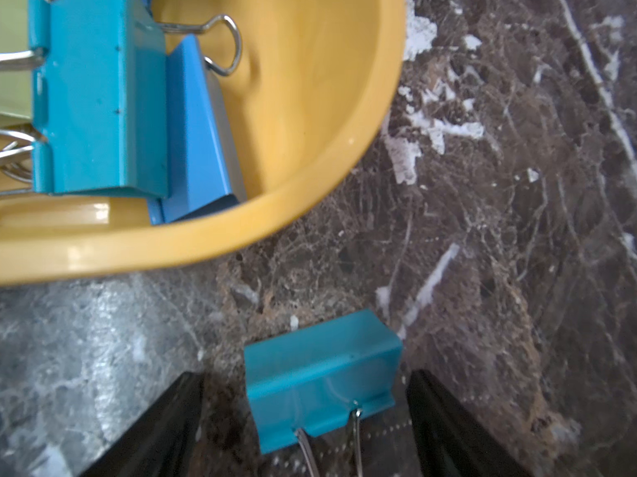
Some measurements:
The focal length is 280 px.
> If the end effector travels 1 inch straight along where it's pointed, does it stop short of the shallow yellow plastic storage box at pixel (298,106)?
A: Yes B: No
A
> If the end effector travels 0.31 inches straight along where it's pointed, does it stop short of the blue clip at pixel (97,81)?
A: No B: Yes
B
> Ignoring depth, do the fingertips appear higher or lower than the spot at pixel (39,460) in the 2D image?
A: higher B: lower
A
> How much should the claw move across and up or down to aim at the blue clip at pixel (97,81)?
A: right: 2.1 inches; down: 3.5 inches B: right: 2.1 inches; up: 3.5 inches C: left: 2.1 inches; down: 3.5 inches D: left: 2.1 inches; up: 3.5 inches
D
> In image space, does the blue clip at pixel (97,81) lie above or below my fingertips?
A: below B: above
B
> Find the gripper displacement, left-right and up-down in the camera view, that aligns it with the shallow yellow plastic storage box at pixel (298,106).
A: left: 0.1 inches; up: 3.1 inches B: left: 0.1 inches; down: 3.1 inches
A
